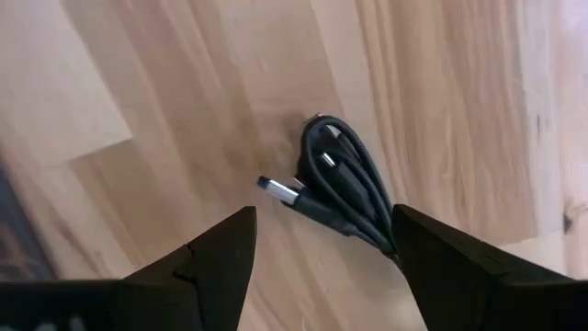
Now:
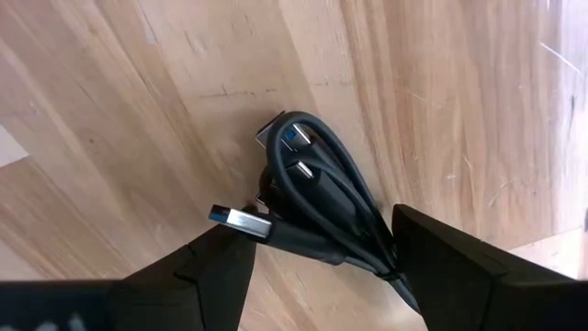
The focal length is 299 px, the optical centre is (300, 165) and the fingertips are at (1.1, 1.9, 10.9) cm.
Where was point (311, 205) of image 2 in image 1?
[331, 187]
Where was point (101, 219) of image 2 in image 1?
[173, 191]
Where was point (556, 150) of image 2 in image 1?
[530, 159]
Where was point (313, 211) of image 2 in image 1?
[331, 191]
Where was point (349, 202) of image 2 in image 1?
[363, 188]
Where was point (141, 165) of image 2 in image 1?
[210, 149]
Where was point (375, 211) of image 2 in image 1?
[384, 197]
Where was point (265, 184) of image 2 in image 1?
[300, 166]
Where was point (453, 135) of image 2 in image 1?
[446, 140]
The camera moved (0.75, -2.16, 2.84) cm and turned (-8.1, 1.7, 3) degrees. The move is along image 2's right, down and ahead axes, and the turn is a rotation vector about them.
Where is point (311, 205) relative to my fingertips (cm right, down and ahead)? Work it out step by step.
Same point in image 1: (331, 187)
Lens distortion: small
With the camera's turn undone = (331, 187) rotated by (8.1, -1.7, -3) degrees = (322, 143)
Shift in y = 143 - 205 = -62 px
Pixels from centre = 143 - 165 = -22 px
Depth = (focal length × move down - pixels from centre × move ahead) / shift = (299 × (-2.16) - (-22) × 2.84) / (-62) = (-645.84 - (-62.48)) / (-62) = -583.36 / (-62) = 9.4 cm
Right of the camera = (x - centre x) × depth / focal length = (311 - 300) × 9.4 / 299 = 0.3 cm
Down from the camera = (y - centre y) × depth / focal length = (205 - 165) × 9.4 / 299 = 1.3 cm
From the fingertips = (right, down, depth) - fingertips = (0.3, 1.3, 9.4) - (1.1, 1.9, 10.9) = (-0.8, -0.6, -1.5) cm
Between the fingers? maybe
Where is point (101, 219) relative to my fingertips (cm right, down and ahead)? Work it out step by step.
Same point in image 1: (173, 191)
Lens distortion: small
With the camera's turn undone = (173, 191) rotated by (8.1, -1.7, -3) degrees = (163, 156)
Shift in y = 156 - 219 = -63 px
Pixels from centre = 156 - 165 = -9 px
Depth = (focal length × move down - pixels from centre × move ahead) / shift = (299 × (-2.16) - (-9) × 2.84) / (-63) = (-645.84 - (-25.56)) / (-63) = -620.28 / (-63) = 9.8 cm
Right of the camera = (x - centre x) × depth / focal length = (101 - 300) × 9.8 / 299 = -6.5 cm
Down from the camera = (y - centre y) × depth / focal length = (219 - 165) × 9.8 / 299 = 1.8 cm
From the fingertips = (right, down, depth) - fingertips = (-6.5, 1.8, 9.8) - (1.1, 1.9, 10.9) = (-7.6, -0.1, -1.1) cm
Between the fingers? no
